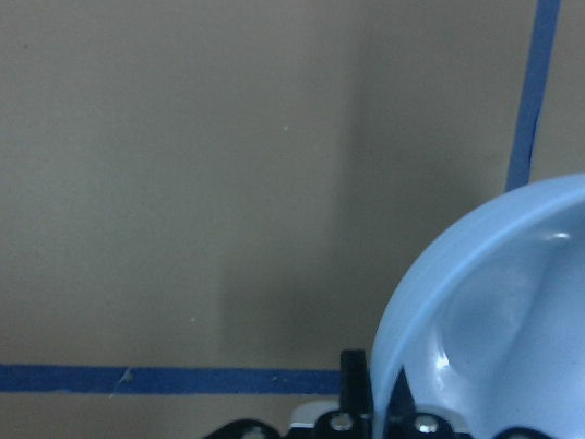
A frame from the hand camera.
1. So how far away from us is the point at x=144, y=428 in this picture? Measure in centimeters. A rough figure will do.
19 cm
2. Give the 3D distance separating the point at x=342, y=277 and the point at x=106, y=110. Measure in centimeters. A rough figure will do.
11 cm
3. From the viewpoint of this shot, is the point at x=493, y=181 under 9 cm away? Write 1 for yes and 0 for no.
0
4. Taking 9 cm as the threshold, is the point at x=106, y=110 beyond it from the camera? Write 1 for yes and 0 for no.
1
